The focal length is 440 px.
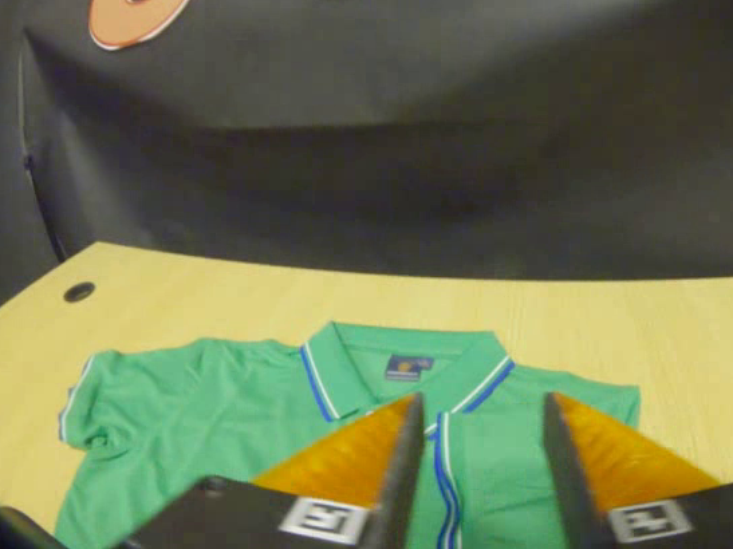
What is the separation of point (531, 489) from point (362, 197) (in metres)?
0.390

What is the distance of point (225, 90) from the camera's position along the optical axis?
0.480m

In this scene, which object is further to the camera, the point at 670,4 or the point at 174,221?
the point at 174,221

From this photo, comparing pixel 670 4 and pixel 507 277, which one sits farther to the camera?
pixel 507 277

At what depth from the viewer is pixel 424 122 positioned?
40.9cm

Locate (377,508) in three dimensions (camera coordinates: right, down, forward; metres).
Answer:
(-0.002, 0.063, 0.088)

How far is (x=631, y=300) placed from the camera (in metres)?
0.379

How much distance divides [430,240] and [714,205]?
0.332 metres

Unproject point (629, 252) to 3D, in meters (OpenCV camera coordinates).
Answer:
(0.291, -0.021, 0.413)

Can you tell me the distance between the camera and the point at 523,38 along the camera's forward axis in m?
0.314

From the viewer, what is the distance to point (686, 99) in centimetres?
28.4

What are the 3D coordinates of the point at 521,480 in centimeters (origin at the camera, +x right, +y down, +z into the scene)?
(8.5, 15.1, 22.9)

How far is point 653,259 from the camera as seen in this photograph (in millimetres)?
405

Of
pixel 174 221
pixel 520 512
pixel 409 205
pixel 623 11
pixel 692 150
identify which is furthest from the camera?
pixel 174 221

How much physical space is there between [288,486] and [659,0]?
17.47 inches

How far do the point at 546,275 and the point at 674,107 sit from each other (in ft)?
0.870

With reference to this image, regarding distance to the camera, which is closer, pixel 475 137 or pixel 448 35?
pixel 448 35

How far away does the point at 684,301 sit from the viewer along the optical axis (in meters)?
0.352

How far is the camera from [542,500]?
0.211 m

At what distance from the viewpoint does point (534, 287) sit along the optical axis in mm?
439

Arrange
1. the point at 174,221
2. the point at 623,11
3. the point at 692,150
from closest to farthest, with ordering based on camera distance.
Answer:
the point at 623,11, the point at 692,150, the point at 174,221

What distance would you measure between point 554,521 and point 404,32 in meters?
0.475

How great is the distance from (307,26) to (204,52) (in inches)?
6.52
